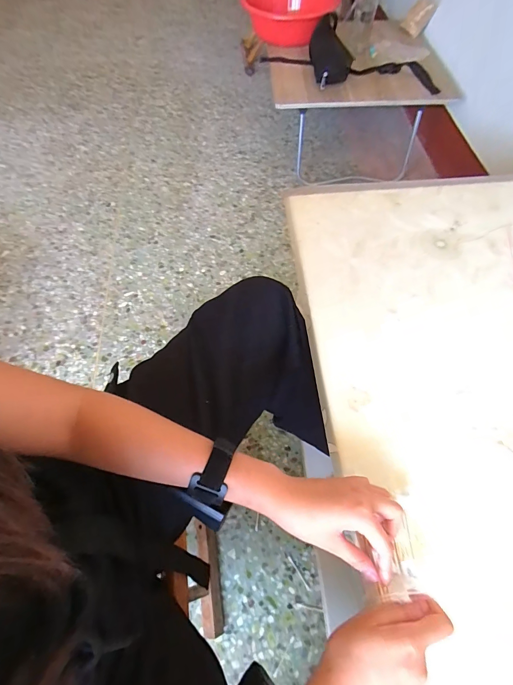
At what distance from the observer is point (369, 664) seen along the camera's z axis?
0.853ft

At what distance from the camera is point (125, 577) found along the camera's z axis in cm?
31.1

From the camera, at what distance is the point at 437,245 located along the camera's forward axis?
54.1 cm

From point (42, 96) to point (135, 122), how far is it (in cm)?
50.8

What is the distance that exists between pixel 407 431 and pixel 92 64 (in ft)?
8.175

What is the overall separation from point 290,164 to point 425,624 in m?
1.364

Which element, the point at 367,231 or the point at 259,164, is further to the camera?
the point at 259,164

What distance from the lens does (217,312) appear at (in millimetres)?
472

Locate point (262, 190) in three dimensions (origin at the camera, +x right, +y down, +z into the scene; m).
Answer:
(0.023, -0.563, 1.234)

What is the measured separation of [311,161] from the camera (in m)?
1.317

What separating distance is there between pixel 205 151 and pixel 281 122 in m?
0.366

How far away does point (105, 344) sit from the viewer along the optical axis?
89.8 cm

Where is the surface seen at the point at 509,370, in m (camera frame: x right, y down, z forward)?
(0.332, 0.037, 0.438)

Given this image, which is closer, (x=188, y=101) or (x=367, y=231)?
(x=367, y=231)

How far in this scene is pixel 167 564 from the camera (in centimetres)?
38.7

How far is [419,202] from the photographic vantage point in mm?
582

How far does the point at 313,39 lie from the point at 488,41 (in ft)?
1.933

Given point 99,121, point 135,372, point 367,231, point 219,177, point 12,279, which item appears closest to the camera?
point 135,372

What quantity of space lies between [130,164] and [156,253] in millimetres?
485

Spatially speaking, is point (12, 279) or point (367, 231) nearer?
point (367, 231)

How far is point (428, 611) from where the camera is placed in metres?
0.290

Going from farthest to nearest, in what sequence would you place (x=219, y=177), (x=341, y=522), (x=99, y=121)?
(x=99, y=121) > (x=219, y=177) > (x=341, y=522)

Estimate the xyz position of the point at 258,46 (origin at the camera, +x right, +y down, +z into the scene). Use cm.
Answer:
(1.2, -146.6, 165.4)
